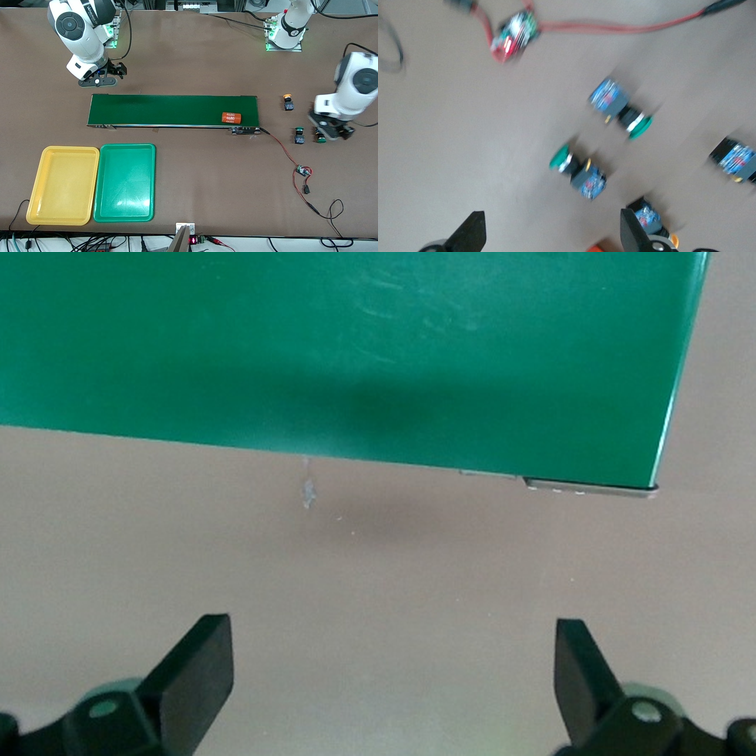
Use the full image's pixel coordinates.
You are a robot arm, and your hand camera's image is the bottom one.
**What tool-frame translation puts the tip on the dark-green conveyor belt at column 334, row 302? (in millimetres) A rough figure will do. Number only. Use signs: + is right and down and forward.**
[-40, -112, 132]

